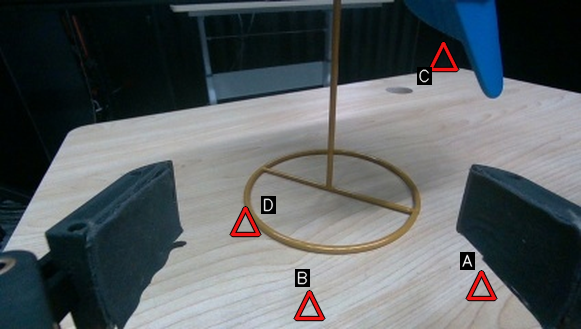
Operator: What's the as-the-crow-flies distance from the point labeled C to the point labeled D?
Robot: 154.3 cm
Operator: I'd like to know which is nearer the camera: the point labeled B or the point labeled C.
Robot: the point labeled B
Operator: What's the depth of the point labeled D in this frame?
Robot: 24.8 cm
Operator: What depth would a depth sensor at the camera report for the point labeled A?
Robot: 18.6 cm
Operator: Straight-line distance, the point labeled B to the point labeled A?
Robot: 11.0 cm
